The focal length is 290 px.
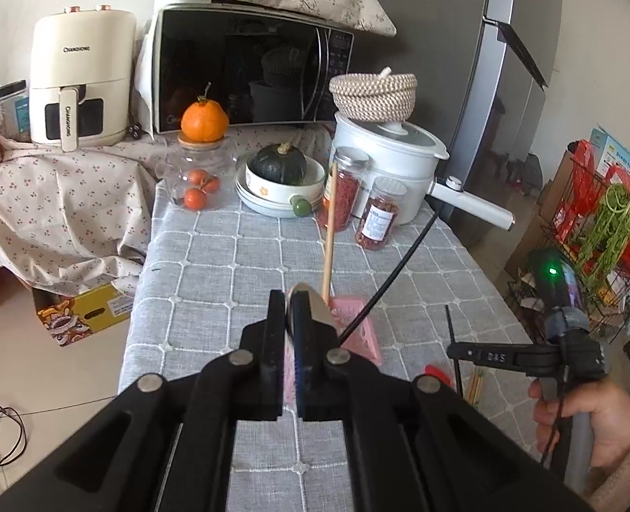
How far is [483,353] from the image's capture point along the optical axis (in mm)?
196

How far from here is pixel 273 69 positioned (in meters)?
0.507

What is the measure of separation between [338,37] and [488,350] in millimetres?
654

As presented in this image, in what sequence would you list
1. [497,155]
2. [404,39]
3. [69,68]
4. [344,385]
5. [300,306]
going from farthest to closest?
[497,155] > [404,39] > [69,68] > [300,306] > [344,385]

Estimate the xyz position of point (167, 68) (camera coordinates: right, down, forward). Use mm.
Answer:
(-249, -319, 376)

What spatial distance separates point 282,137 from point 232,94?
0.186 m

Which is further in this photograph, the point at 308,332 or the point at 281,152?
the point at 281,152

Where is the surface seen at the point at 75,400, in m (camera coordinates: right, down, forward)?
(-0.499, 0.335, 0.410)

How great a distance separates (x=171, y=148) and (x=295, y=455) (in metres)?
0.550

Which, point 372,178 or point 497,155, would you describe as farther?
point 497,155

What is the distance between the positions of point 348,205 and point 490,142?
0.470 m

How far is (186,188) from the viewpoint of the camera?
469 millimetres

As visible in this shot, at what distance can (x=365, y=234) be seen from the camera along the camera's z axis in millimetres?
494

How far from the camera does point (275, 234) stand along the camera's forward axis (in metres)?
0.485

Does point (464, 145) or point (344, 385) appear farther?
point (464, 145)

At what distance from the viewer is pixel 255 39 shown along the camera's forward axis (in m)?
0.433

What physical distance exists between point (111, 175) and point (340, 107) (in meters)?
0.452

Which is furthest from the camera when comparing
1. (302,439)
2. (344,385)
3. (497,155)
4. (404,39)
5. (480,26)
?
(497,155)

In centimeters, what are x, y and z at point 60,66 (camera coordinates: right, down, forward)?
(-43.7, -31.8, 27.4)

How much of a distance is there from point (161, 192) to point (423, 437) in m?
0.568

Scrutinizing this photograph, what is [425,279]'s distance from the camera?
47.7 cm

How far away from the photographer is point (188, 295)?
0.350 m

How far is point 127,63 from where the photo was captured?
1.271 ft
